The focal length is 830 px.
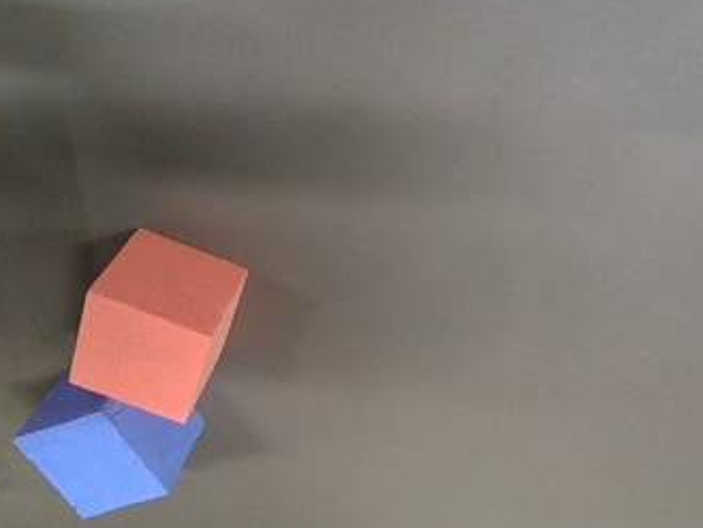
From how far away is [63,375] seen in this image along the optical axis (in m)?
0.502

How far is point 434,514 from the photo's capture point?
512 millimetres

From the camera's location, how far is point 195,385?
0.412 metres

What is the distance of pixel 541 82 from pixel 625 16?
0.046 metres

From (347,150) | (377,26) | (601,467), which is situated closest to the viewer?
(377,26)

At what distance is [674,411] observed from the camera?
438 mm

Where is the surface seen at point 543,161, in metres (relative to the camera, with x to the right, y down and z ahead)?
(0.091, -0.048, 0.382)

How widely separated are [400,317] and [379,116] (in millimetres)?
112

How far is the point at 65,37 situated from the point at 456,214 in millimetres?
197

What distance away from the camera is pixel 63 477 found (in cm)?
46.5

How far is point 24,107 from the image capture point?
42.3 centimetres

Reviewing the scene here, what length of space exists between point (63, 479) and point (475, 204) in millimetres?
266

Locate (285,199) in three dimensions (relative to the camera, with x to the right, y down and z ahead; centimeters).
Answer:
(-3.1, -3.2, 42.0)

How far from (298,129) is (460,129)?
3.03 inches

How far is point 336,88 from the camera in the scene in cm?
38.5

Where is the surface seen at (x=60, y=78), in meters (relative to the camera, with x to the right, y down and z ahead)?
(-0.133, -0.087, 0.411)

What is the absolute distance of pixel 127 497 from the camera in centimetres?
46.3

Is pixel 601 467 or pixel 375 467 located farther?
pixel 375 467

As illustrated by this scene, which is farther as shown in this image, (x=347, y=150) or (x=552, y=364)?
(x=552, y=364)

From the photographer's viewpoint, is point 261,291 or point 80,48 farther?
point 261,291

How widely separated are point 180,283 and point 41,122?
101 millimetres

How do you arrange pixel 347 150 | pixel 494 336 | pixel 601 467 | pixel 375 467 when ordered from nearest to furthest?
pixel 347 150 → pixel 494 336 → pixel 601 467 → pixel 375 467

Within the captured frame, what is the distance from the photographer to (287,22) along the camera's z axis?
374 millimetres
